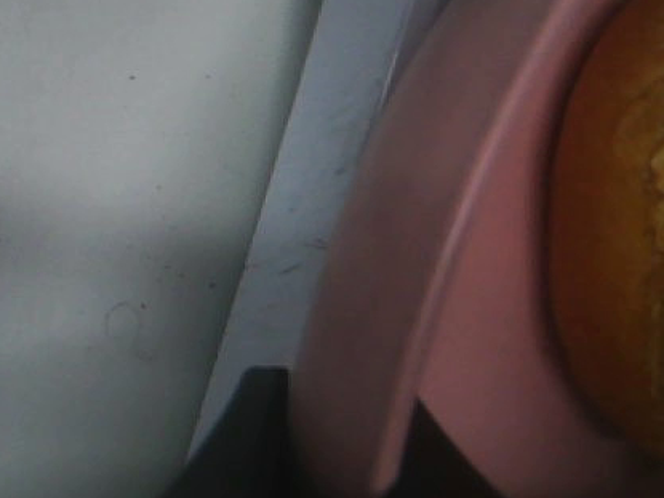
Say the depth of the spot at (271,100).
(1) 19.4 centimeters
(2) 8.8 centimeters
(1) 19.4 centimeters
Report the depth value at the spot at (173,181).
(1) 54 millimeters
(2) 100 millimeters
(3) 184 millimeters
(3) 184 millimeters
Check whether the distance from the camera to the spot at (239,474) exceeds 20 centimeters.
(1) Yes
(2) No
(2) No
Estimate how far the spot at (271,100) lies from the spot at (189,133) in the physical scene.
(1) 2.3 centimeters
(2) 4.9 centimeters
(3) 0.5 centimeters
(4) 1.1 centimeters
(1) 2.3 centimeters
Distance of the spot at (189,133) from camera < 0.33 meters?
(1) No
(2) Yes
(2) Yes
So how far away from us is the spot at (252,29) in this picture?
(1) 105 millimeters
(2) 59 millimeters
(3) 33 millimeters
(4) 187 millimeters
(4) 187 millimeters
